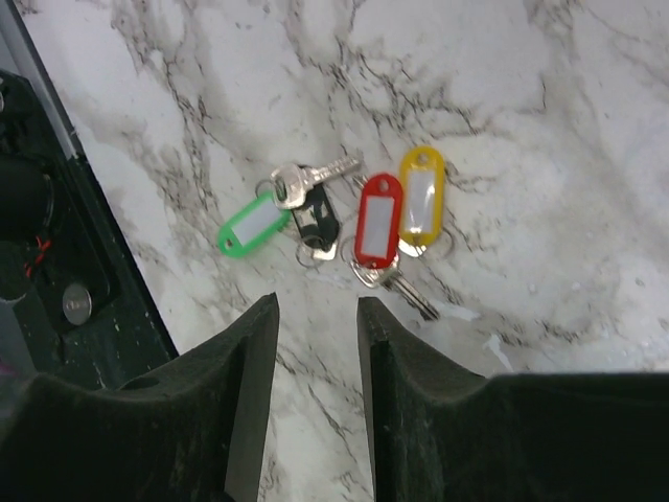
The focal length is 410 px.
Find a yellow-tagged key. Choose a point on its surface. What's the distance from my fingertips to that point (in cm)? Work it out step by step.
Where the fingertips would meet: at (317, 303), depth ≈ 14.9 cm
Yellow-tagged key: at (423, 166), depth ≈ 19.8 cm
Ahead = object depth - fingertip depth = 19.8 - 14.9 = 4.9 cm
Right of the fingertips ≈ 4.9 cm
Down from the fingertips ≈ -6.0 cm
Straight-line distance = √(ahead² + right² + down²) = √(4.9² + 4.9² + (-6.0)²) = 9.2 cm
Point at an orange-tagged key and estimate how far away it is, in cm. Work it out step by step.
Location: (377, 237)
Edge pixels: (373, 268), (385, 174)
Size in pixels = √((385 - 373)² + (268 - 174)²) = 95 px
Physical size ≈ 4.8 cm
Distance = focal length × physical size / size in pixels = 410 × 4.8 / 95 = 20.7 cm
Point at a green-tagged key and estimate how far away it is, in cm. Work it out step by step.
Location: (261, 219)
Edge pixels: (221, 250), (276, 207)
Size in pixels = √((276 - 221)² + (250 - 207)²) = 70 px
Physical size ≈ 4.1 cm
Distance = focal length × physical size / size in pixels = 410 × 4.1 / 70 = 24.0 cm
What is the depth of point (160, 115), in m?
0.27
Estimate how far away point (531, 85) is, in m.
0.18
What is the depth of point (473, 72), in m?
0.19
